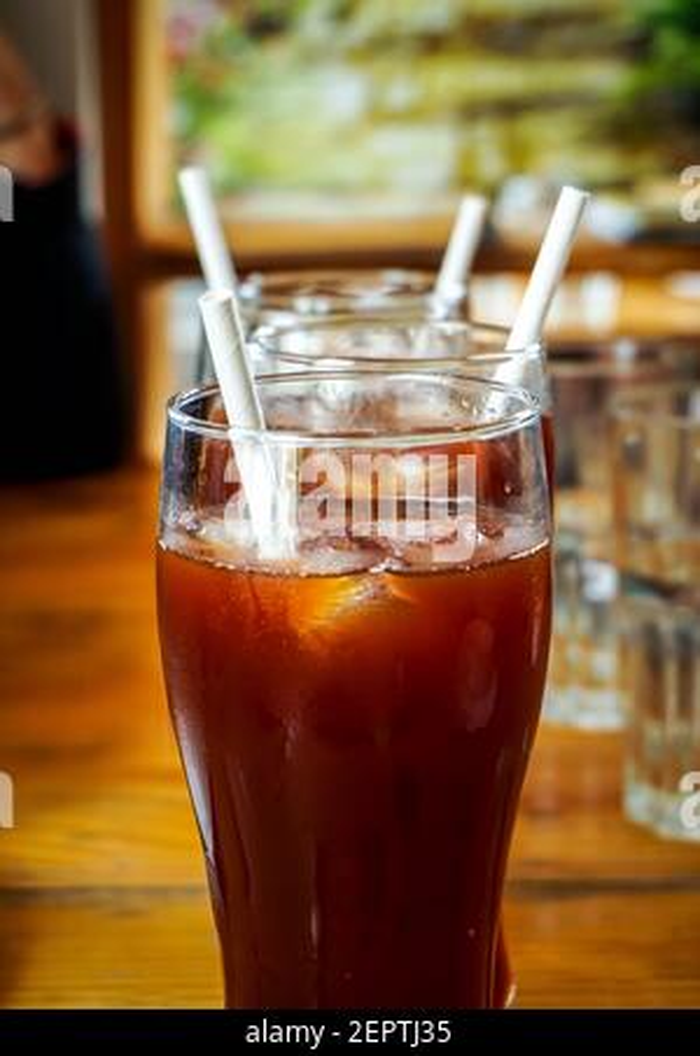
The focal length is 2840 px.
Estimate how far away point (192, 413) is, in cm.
63.5
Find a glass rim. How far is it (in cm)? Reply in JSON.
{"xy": [358, 441], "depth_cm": 59.7}
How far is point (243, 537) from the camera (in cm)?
61.9
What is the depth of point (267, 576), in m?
0.62
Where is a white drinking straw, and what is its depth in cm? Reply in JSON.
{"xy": [246, 418], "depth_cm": 61.3}
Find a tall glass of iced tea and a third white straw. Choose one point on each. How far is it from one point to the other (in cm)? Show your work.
Tall glass of iced tea: at (355, 679), depth ≈ 61.7 cm
Third white straw: at (549, 269), depth ≈ 67.4 cm
Offset across the image ≈ 10.5 cm
Depth offset = 67.4 - 61.7 = 5.7 cm
Distance = √(offset across the image² + depth offset²) = √(10.5² + 5.7²) = 11.9 cm
